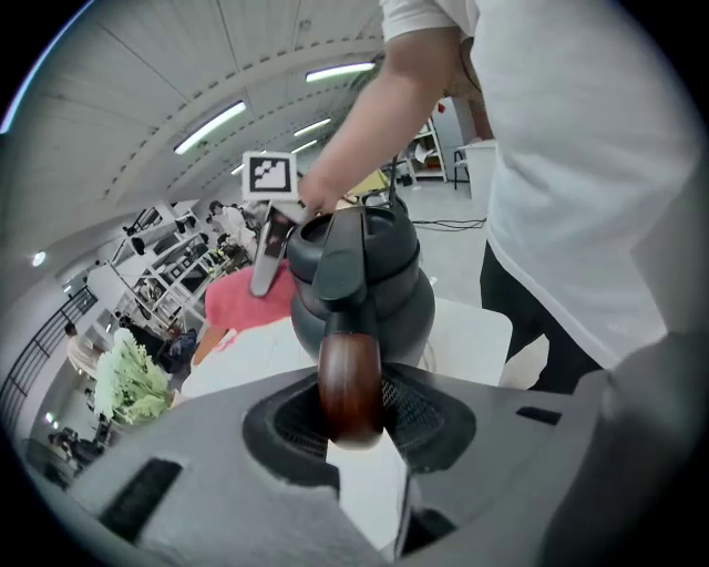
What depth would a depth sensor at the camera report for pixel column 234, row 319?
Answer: about 19.6 cm
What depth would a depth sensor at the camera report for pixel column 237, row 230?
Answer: about 237.1 cm
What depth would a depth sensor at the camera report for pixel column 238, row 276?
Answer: about 20.5 cm
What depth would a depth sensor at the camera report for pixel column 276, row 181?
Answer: about 16.8 cm
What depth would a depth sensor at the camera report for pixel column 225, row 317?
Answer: about 18.9 cm
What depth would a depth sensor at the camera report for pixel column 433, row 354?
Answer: about 22.4 cm
